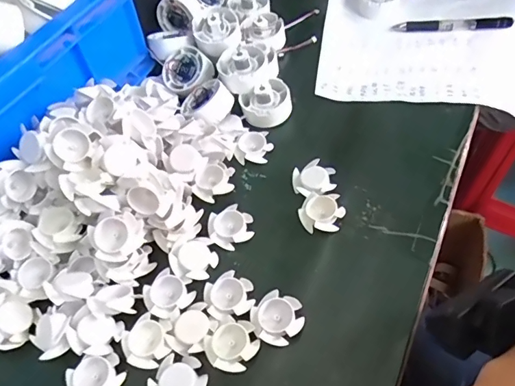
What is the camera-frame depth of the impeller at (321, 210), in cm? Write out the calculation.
Opposite edges: (297, 212), (346, 212)
True span across the line of sight ≈ 4.4 cm
Span in pixels = 346 − 297 = 49 px
Focal length ≈ 450 px
Depth = focal length × true span / span in pixels = 450 × 4.4 / 49 = 40.4 cm
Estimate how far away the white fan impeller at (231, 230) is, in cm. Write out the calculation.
Opposite edges: (208, 232), (254, 232)
True span across the line of sight ≈ 4.2 cm
Span in pixels = 254 − 208 = 46 px
Depth = focal length × true span / span in pixels = 450 × 4.2 / 46 = 41.1 cm
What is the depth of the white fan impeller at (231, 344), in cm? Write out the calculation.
Opposite edges: (202, 345), (260, 345)
True span across the line of sight ≈ 4.4 cm
Span in pixels = 260 − 202 = 58 px
Depth = focal length × true span / span in pixels = 450 × 4.4 / 58 = 34.1 cm
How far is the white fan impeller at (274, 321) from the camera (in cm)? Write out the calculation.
Opposite edges: (296, 298), (258, 338)
True span across the line of sight ≈ 4.4 cm
Span in pixels = √((296 − 258)² + (338 − 298)²) = 55 px
Depth = focal length × true span / span in pixels = 450 × 4.4 / 55 = 36.0 cm
